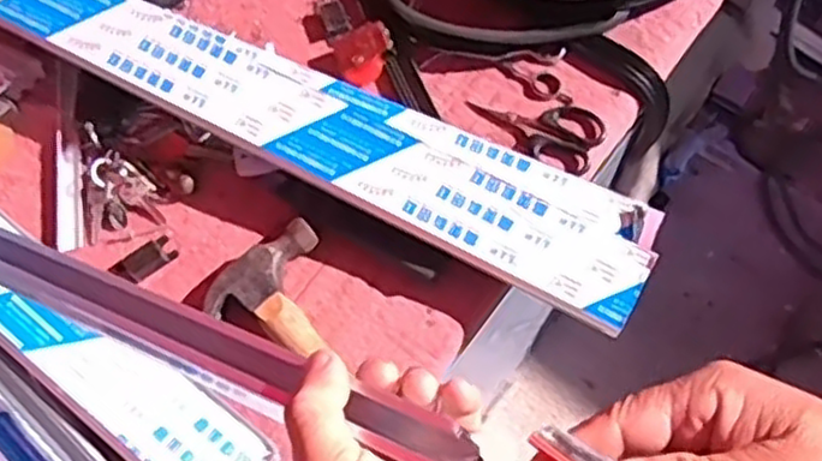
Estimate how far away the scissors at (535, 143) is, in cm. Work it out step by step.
Edges: (466, 101), (589, 151)
Real span parallel to the image plane ≈ 11.0 cm
Span in the image = √((589 - 466)² + (151 - 101)²) = 133 px
Focal length ≈ 830 px
Depth = focal length × real span / span in the image = 830 × 11.0 / 133 = 68.6 cm
